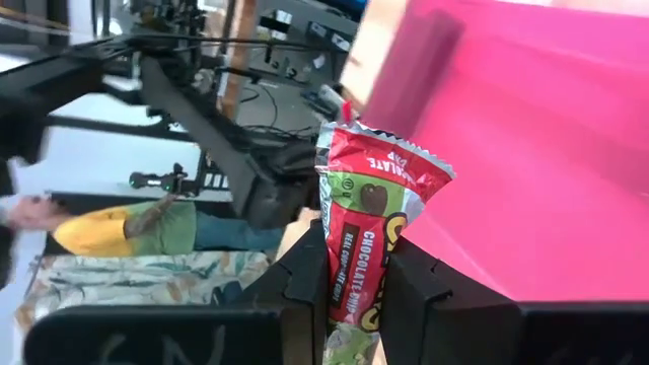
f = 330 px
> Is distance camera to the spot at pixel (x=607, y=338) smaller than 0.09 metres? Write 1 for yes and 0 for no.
1
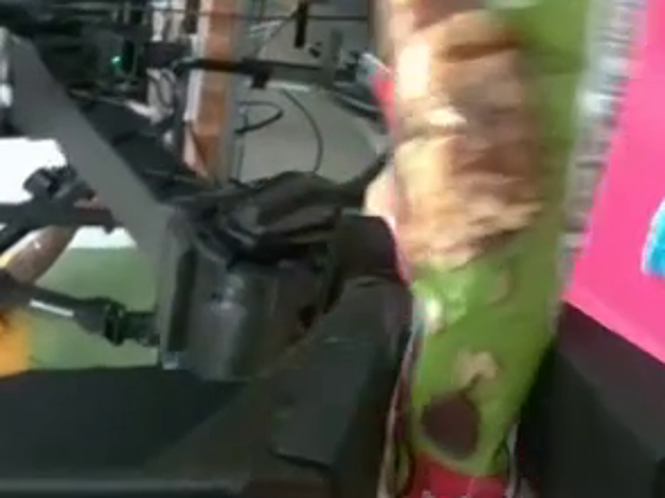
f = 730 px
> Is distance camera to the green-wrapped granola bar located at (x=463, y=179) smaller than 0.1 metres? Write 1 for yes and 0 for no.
1
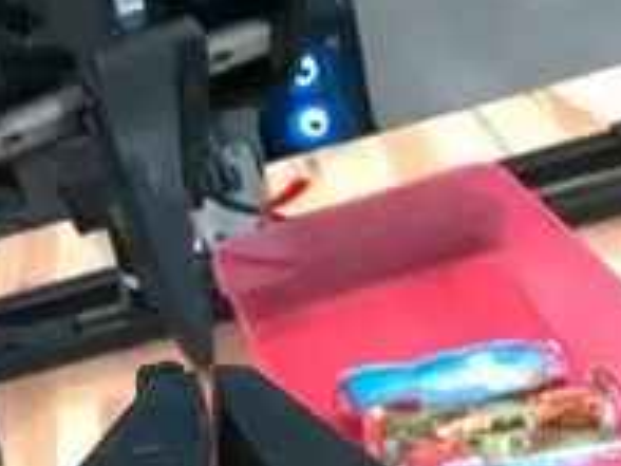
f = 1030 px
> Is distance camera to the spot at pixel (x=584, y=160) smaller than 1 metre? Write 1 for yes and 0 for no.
1
